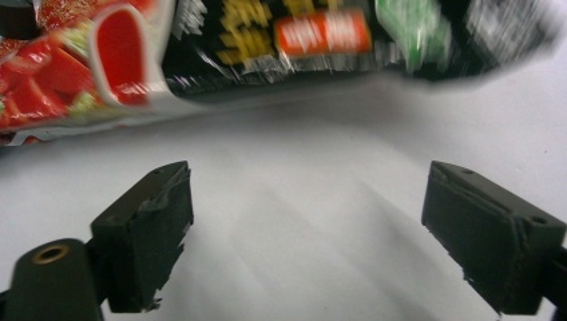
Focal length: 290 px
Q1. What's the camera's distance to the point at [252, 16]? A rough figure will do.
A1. Approx. 9cm

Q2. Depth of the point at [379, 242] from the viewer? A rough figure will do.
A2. Approx. 12cm

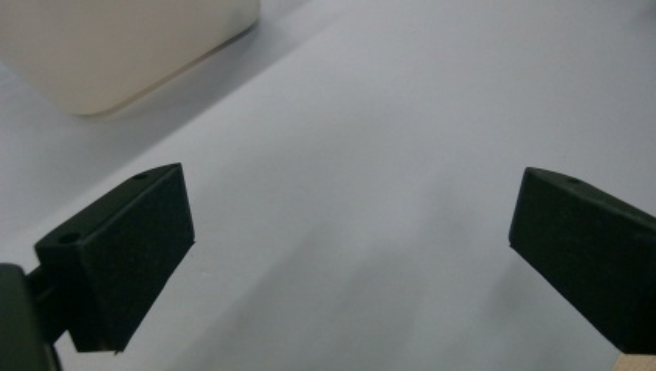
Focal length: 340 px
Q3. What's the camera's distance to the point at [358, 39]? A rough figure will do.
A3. Approx. 21cm

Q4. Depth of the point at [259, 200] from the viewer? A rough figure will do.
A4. Approx. 15cm

